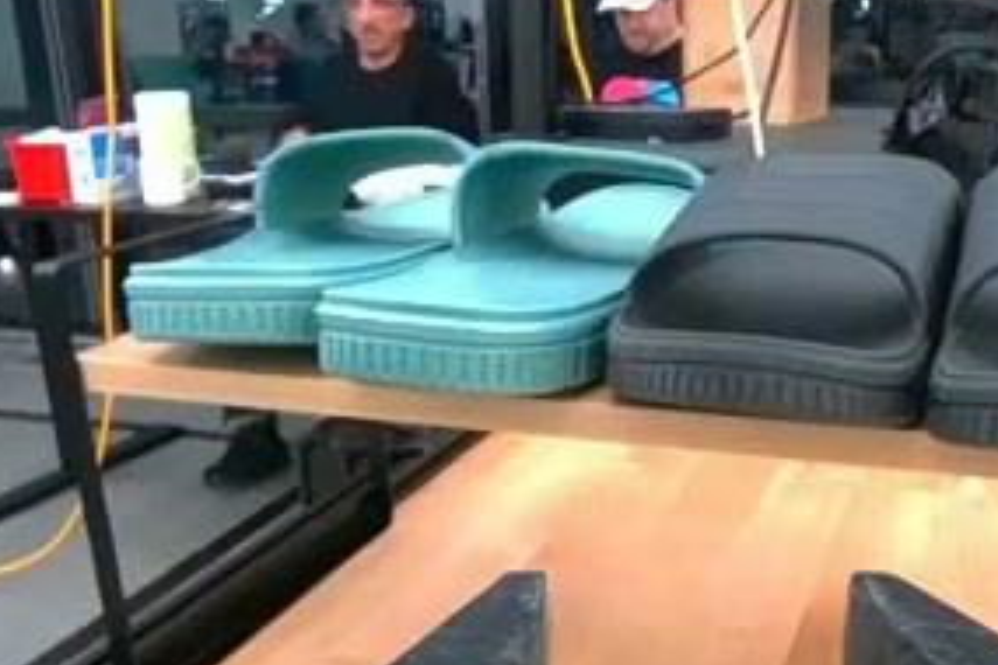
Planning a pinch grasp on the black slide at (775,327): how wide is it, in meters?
about 0.08m

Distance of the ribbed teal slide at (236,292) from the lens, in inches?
about 14in

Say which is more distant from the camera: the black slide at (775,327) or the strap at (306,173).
the strap

